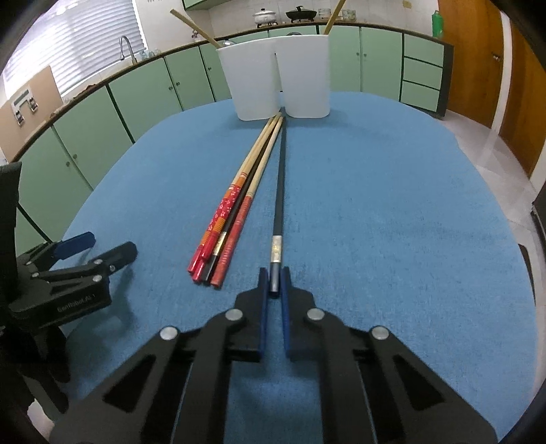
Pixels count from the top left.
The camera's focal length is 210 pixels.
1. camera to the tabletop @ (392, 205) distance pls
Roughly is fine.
6 inches
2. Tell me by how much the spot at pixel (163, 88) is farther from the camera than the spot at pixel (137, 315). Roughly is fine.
39 inches
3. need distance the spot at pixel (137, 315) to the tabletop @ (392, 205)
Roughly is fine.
9 inches
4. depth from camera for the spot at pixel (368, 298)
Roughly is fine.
4 inches
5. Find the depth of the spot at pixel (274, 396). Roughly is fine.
3 inches
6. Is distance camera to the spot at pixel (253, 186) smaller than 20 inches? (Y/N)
Y
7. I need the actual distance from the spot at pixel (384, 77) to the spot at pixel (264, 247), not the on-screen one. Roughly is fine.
76 inches
